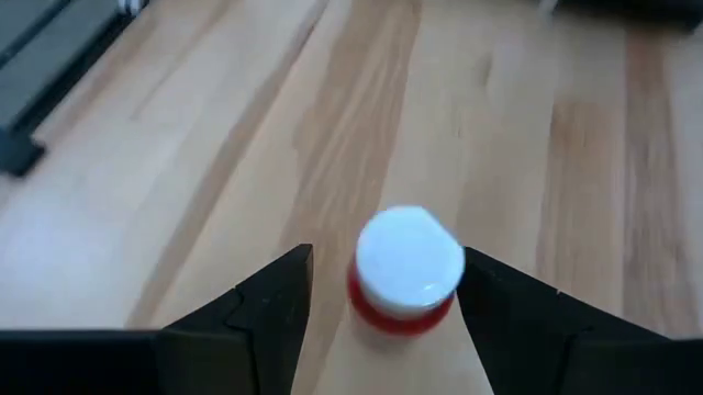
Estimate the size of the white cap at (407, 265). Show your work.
Real size ≈ 2.7 cm
Edge pixels: (367, 225), (443, 301)
Size in pixels = √((443 - 367)² + (301 - 225)²) = 107 px
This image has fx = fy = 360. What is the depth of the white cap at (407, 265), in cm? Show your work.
Distance from the camera = focal length · real size / size in pixels = 360 · 2.7 / 107 = 9.1 cm
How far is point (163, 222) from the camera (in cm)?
20.8
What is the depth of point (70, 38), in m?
0.277
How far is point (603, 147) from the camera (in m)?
0.218
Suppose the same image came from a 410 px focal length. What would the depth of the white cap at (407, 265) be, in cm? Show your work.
Distance from the camera = focal length · real size / size in pixels = 410 · 2.7 / 107 = 10.3 cm
